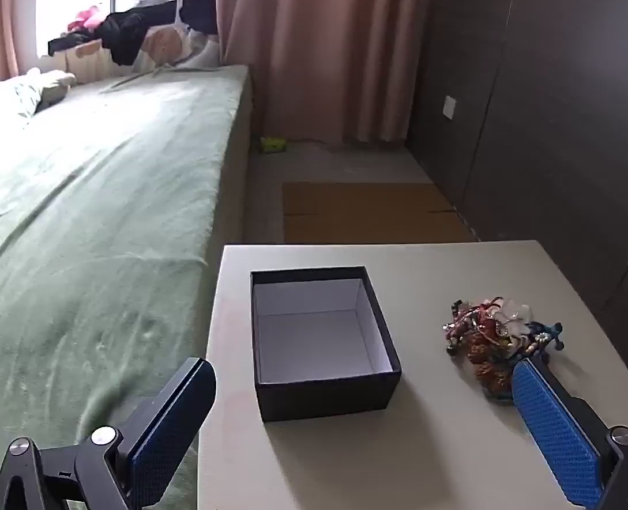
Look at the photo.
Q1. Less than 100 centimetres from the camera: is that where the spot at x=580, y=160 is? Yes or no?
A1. yes

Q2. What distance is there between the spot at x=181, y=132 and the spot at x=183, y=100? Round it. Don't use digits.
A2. thirty centimetres

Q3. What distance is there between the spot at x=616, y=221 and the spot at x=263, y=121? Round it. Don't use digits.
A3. one hundred fifty-two centimetres

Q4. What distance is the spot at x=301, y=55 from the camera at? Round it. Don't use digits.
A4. one hundred forty-four centimetres

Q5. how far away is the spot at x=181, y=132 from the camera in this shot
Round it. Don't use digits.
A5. seventy-five centimetres

